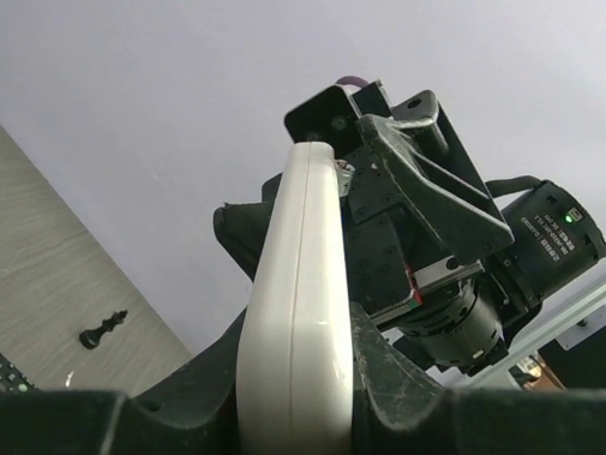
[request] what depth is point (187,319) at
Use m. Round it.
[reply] 0.87 metres
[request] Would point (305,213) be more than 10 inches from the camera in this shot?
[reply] no
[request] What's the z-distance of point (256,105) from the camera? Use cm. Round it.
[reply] 82 centimetres
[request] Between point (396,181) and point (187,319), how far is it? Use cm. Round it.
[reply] 76 centimetres
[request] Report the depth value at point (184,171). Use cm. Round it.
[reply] 84 centimetres
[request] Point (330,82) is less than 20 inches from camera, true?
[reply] no
